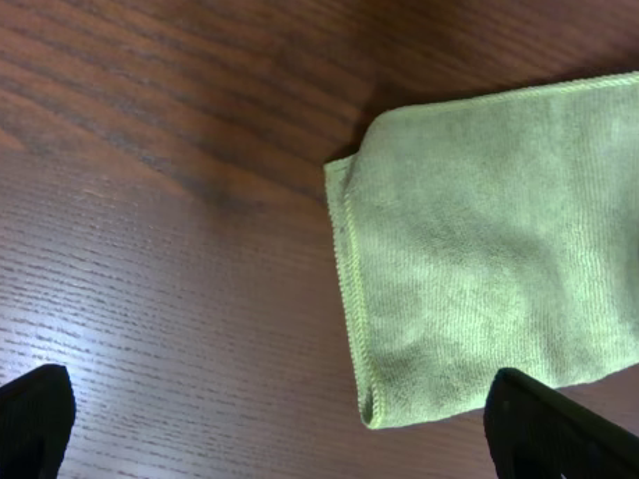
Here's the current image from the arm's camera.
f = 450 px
[INFO] TCP approach offset of the lime-green cloth seen at (524, 199): 140mm
[INFO] sideways offset of the lime-green cloth seen at (524, 199) from fingertips: right 126mm
